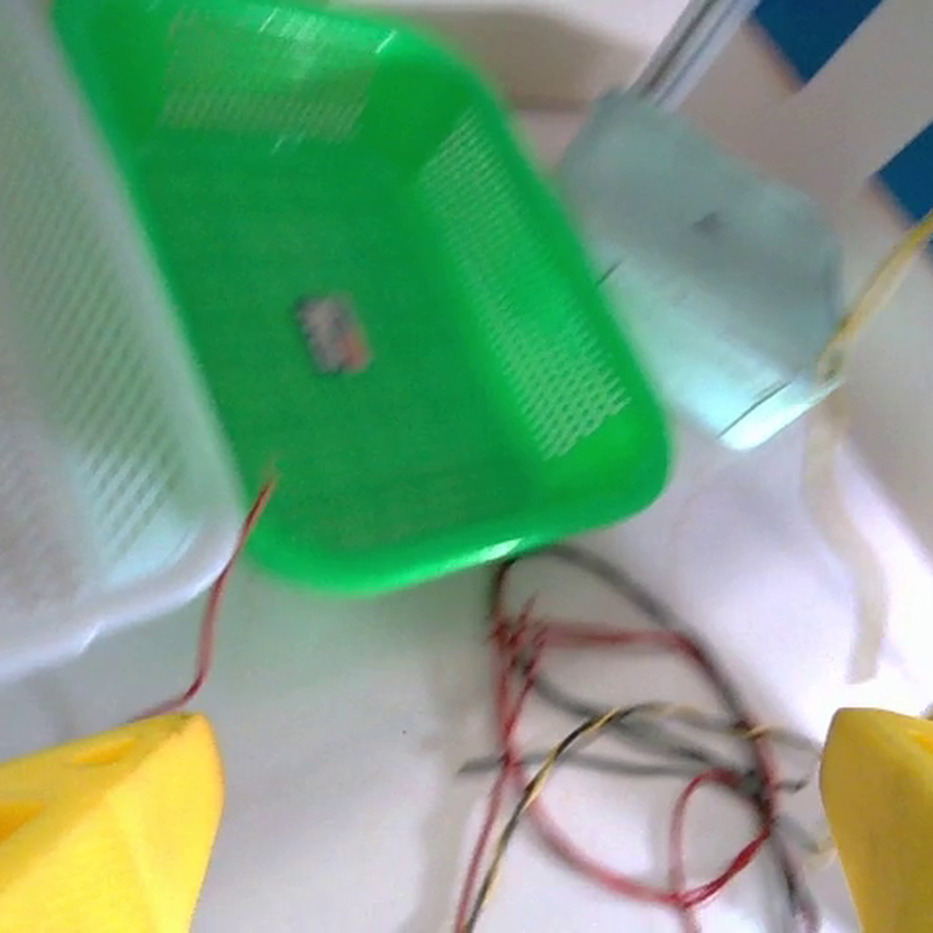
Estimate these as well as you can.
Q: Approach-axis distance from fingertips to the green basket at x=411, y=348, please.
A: About 414 mm.
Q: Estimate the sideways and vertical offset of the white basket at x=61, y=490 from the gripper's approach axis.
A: To center the white basket at x=61, y=490 on the tool axis, the gripper moves 211 mm left and 91 mm down.
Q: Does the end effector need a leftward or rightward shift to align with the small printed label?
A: Going by the photo, left.
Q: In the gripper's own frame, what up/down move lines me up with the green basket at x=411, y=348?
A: For the arm to point straight at the green basket at x=411, y=348, its up/down shift in the tool frame is 76 mm down.
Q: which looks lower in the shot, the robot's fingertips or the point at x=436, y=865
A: The point at x=436, y=865 is lower in the shot.
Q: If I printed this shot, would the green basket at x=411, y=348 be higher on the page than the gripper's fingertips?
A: Yes.
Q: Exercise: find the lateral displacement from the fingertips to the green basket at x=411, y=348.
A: Around 68 mm left.
